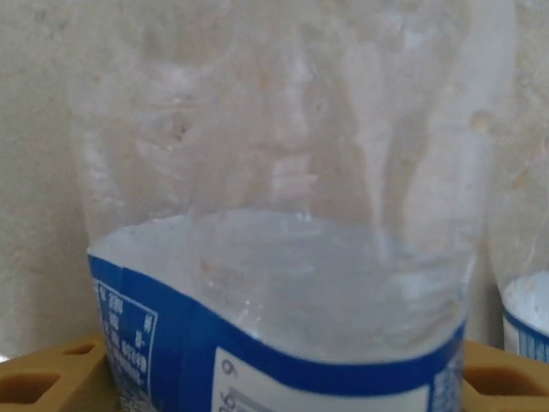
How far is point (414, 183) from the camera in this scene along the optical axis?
11.1 cm

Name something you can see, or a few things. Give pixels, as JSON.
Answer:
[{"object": "clear blue-labelled bottle", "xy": [285, 210]}]

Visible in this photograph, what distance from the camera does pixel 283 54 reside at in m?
0.094

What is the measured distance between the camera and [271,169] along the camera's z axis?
0.097 m

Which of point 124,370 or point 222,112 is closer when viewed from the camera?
point 124,370

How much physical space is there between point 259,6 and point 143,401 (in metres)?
0.085

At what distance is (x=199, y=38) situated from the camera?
8.8 cm

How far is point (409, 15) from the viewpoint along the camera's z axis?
0.338 ft

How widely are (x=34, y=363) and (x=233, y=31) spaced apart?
80 mm

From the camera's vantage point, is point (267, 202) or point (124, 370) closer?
point (124, 370)

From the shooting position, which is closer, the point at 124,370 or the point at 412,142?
the point at 124,370

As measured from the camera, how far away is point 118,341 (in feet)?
0.215

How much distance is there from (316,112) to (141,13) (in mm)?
46

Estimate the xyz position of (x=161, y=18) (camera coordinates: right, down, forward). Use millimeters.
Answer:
(-25, -41, 84)

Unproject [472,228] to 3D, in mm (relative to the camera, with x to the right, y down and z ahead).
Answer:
(58, 7, 120)

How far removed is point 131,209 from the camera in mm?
88

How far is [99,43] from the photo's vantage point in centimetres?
8.1
